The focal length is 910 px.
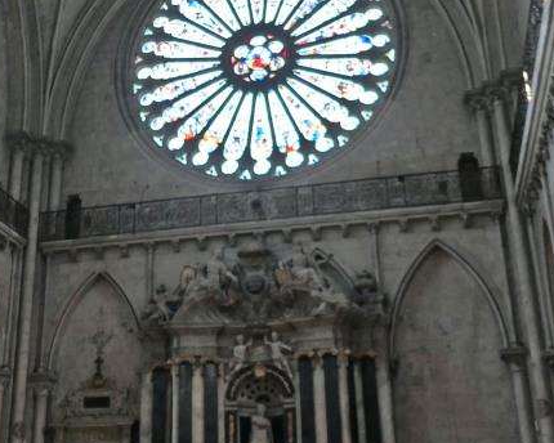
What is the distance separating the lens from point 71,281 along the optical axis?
588 inches

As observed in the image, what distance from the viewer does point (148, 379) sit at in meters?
13.7

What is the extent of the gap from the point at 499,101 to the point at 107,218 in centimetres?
669

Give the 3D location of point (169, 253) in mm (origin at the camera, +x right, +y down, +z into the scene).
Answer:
(-1747, 513, 14749)

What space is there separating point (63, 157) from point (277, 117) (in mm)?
3898

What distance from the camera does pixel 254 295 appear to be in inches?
546

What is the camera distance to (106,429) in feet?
45.8

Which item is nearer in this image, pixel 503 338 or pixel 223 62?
pixel 503 338

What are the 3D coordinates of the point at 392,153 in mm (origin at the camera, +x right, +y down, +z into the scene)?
(1889, -1118, 15121)

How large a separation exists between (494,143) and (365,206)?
226 cm

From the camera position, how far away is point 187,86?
16692 millimetres

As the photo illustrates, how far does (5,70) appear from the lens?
15.9 m

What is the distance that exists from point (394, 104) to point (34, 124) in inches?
249

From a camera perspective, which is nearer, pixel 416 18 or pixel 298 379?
pixel 298 379

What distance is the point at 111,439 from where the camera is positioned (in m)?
13.9

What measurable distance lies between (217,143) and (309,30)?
272 cm

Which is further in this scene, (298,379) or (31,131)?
(31,131)

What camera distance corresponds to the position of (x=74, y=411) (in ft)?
46.3

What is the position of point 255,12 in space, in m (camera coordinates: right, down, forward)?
(-0.40, -3.94, 16.98)

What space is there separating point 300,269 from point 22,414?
483cm

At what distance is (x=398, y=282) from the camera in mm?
13960
